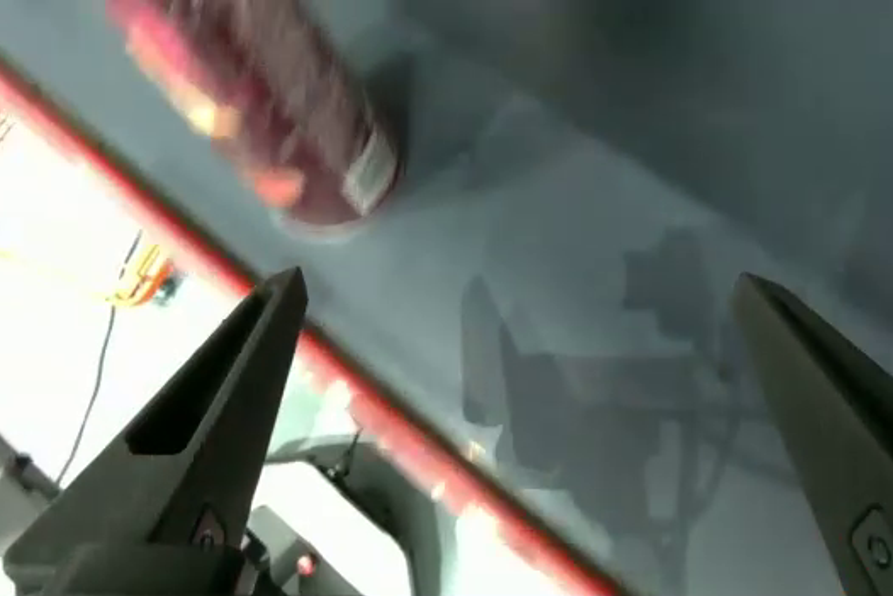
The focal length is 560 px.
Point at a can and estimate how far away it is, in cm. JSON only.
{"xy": [238, 56], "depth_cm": 15.8}
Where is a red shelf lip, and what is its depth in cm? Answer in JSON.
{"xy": [415, 447], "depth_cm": 23.7}
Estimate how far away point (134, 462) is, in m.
0.07
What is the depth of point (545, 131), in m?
0.26
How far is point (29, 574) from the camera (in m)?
0.06
